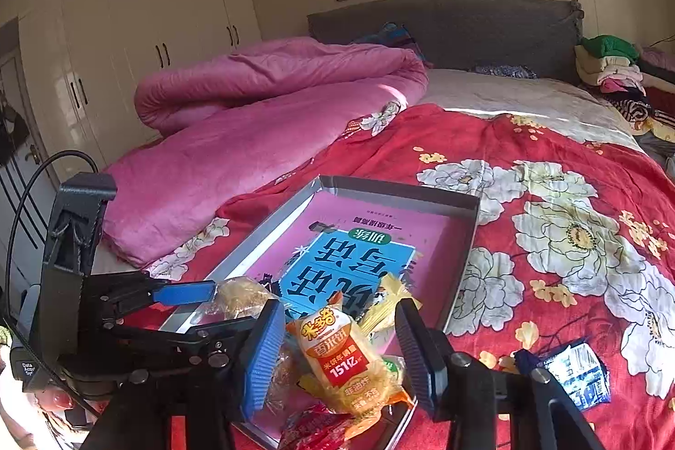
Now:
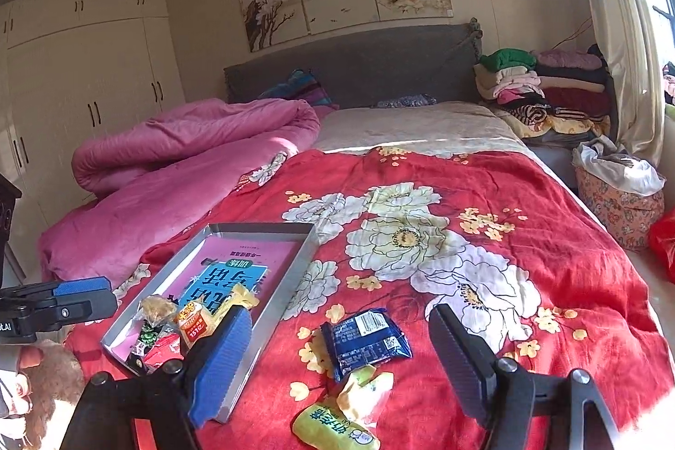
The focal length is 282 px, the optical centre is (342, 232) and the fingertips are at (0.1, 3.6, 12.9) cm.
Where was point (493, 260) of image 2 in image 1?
[667, 286]
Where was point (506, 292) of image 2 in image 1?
out of view
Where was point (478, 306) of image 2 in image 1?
[658, 340]
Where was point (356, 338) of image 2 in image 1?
[569, 378]
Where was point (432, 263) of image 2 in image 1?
[621, 279]
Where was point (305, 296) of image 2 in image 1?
[481, 302]
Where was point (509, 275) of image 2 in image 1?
out of view
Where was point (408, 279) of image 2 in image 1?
[602, 296]
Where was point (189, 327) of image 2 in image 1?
[328, 357]
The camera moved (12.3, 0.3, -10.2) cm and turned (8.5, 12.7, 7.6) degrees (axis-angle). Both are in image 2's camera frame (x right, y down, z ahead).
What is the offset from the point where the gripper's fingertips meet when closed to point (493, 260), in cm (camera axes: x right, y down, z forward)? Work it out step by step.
Match in image 1: (667, 286)
Lens distortion: too large to triangulate
Estimated depth ≈ 29.0 cm
Right of the camera ≈ 17.4 cm
Down from the camera ≈ 3.2 cm
From the fingertips = (right, down, depth) − fingertips = (17.4, 3.2, 29.0) − (0.1, 3.6, 12.9) = (17.3, -0.4, 16.1) cm
Between the fingers? no
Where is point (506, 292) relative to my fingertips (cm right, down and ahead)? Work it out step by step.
Match in image 1: out of view, so can't triangulate
Estimated depth ≈ 25.9 cm
Right of the camera ≈ 17.5 cm
Down from the camera ≈ 6.3 cm
From the fingertips = (right, down, depth) − fingertips = (17.5, 6.3, 25.9) − (0.1, 3.6, 12.9) = (17.4, 2.7, 13.0) cm
Between the fingers? no
